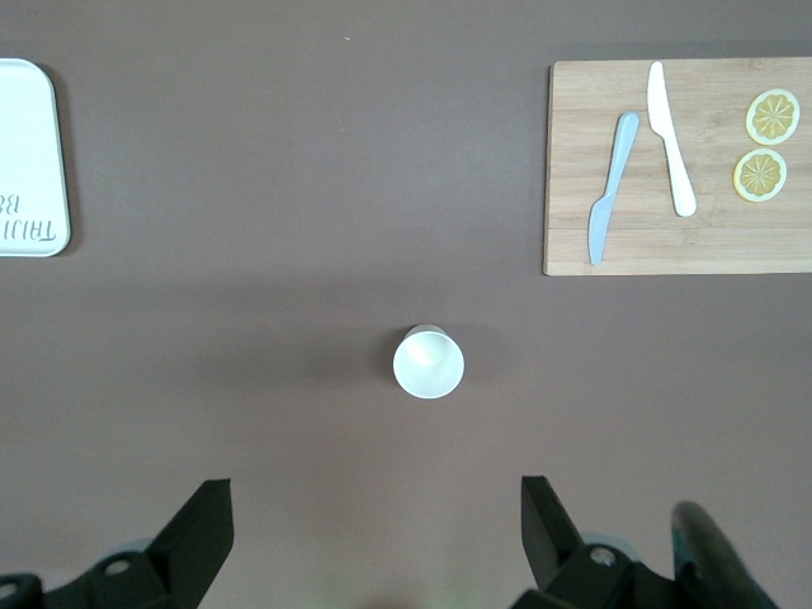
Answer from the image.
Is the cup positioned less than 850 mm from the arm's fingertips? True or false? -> true
